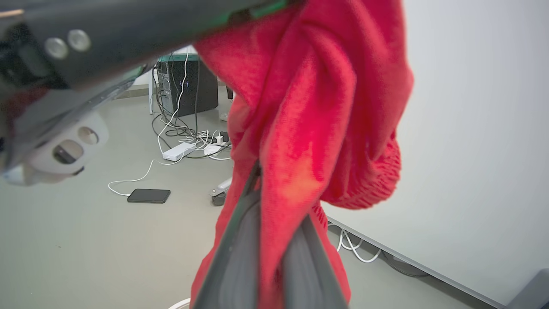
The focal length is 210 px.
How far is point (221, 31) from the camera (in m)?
0.063
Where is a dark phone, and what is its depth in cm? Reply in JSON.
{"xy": [143, 195], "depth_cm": 93.2}
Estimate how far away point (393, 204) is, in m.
0.618
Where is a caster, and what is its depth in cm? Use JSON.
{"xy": [216, 202], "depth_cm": 90.2}
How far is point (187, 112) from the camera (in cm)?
187.6
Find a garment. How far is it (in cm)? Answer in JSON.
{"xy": [311, 63], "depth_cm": 6.7}
